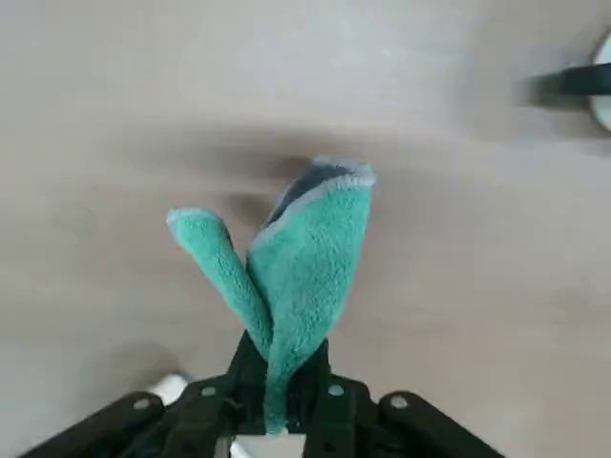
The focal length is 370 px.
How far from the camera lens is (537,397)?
1.110 feet

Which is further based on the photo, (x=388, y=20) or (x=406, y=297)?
(x=406, y=297)

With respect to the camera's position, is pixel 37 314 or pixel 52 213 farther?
pixel 37 314

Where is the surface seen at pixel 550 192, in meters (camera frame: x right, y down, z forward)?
(0.179, -0.030, 0.272)

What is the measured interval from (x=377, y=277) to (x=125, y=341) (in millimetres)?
226

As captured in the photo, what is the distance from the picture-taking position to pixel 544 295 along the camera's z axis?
0.989 ft

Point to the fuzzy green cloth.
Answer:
[310,262]

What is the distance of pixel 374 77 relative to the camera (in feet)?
0.81

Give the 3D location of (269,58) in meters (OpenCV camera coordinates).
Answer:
(-0.026, -0.116, 0.243)

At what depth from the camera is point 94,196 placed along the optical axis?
0.909 feet

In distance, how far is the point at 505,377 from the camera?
331 mm

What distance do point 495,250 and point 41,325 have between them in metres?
0.39

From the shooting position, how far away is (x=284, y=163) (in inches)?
10.51

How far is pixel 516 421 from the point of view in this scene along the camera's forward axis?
1.144 feet

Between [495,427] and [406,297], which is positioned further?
[495,427]

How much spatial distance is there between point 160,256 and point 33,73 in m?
0.15

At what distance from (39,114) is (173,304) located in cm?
17.0

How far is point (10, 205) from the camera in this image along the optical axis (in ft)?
0.92
